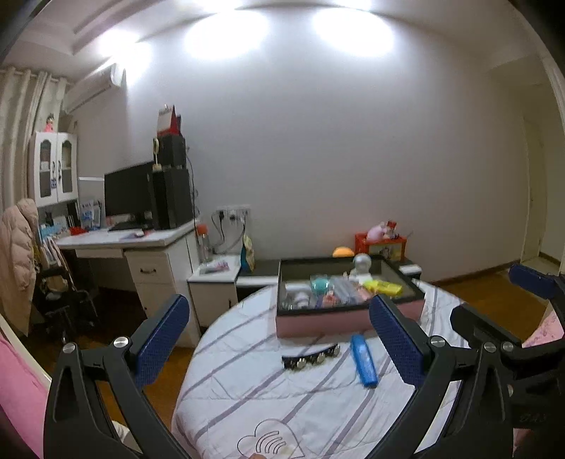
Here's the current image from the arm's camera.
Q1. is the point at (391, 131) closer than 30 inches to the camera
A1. No

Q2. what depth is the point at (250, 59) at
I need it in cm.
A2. 121.3

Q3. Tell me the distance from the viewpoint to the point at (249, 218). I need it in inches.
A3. 58.5

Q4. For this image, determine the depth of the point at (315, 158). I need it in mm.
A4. 1380

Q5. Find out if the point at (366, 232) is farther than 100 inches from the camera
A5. No

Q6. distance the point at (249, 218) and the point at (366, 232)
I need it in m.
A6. 0.836

